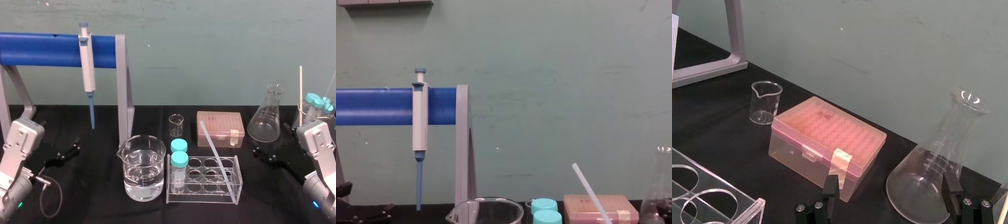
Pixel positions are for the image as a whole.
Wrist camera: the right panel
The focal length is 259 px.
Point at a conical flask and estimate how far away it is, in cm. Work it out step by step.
Position in the image: (925, 180)
Edge pixels: (909, 220), (958, 89)
Size in the image = √((958 - 909)² + (220 - 89)²) = 140 px
Actual size ≈ 15.4 cm
Distance = focal length × actual size / size in the image = 259 × 15.4 / 140 = 28.5 cm
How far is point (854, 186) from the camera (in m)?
0.272
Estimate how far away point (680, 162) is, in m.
0.182
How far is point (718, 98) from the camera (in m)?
0.368
